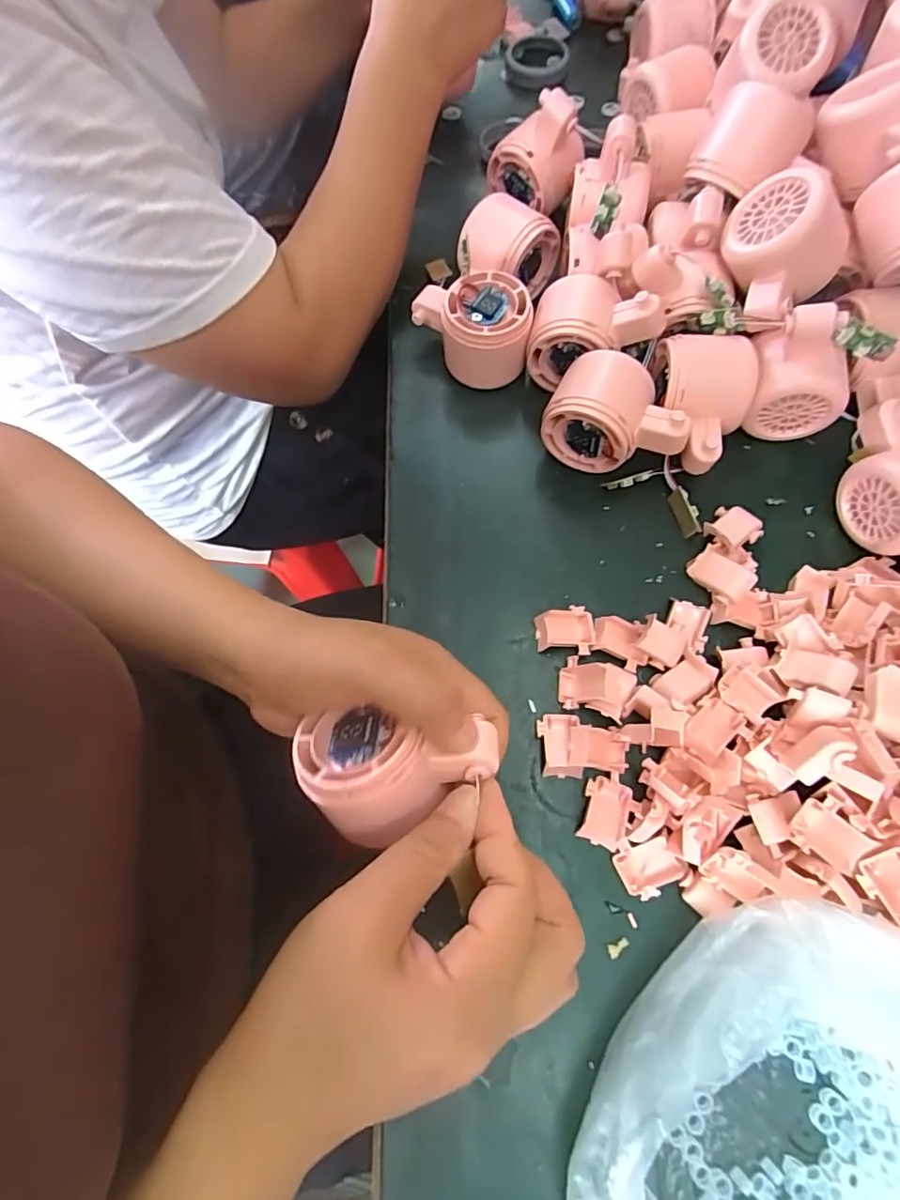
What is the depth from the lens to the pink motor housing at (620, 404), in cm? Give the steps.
Edges: (540, 423), (690, 423)
Real span parallel to the image plane ~ 9.3 cm
Span in the image = 690 - 540 = 150 px
Focal length ~ 550 px
Depth = focal length * real span / span in the image = 550 * 9.3 / 150 = 34.1 cm
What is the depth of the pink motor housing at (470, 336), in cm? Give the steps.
Edges: (411, 320), (532, 320)
Real span parallel to the image plane ~ 8.3 cm
Span in the image = 532 - 411 = 121 px
Depth = focal length * real span / span in the image = 550 * 8.3 / 121 = 37.7 cm
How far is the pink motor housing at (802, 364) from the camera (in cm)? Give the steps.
Edges: (798, 306), (797, 439)
Real span parallel to the image plane ~ 7.9 cm
Span in the image = sqrt((798 - 797)**2 + (439 - 306)**2) = 133 px
Depth = focal length * real span / span in the image = 550 * 7.9 / 133 = 32.7 cm
